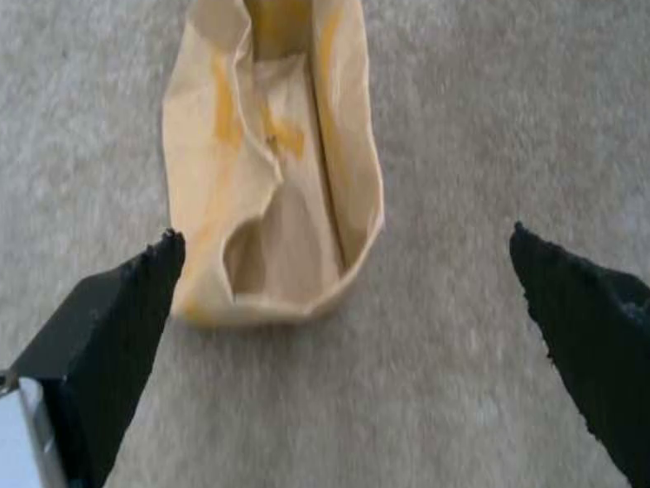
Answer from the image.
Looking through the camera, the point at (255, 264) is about 0.214 m away.
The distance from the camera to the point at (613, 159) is 0.268 m.
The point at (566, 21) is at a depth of 0.312 m.
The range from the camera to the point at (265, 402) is 0.198 m.
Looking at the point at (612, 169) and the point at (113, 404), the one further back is the point at (612, 169).
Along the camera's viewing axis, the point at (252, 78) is 0.232 m out.
